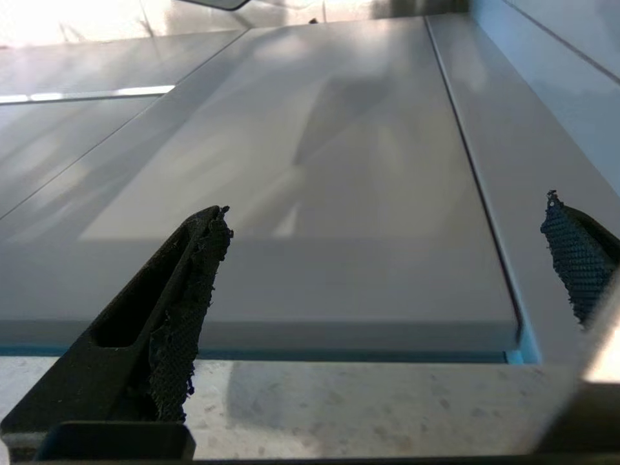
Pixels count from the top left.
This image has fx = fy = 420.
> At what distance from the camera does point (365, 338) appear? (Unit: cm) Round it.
From the lens, point (365, 338) is about 18cm away.
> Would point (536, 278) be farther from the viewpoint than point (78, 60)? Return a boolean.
False
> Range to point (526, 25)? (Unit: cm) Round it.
Looking through the camera, point (526, 25) is about 39cm away.
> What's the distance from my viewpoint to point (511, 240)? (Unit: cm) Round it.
Seen from the camera, point (511, 240) lies at a depth of 20cm.
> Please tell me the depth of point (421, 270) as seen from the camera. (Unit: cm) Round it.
The z-distance from the camera to point (421, 270) is 20cm.
